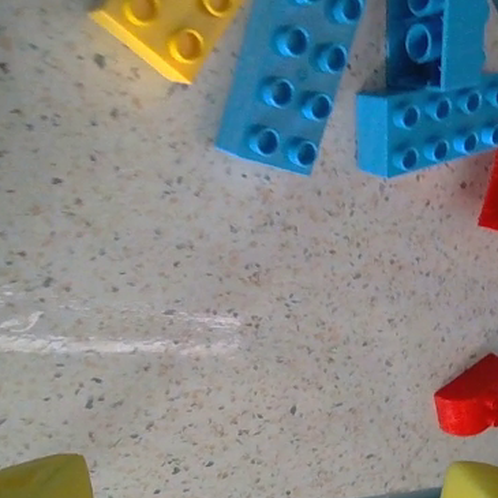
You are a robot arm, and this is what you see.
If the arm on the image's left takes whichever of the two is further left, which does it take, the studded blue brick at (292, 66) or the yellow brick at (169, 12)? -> the yellow brick
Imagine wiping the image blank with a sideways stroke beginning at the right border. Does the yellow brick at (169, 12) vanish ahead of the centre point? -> no
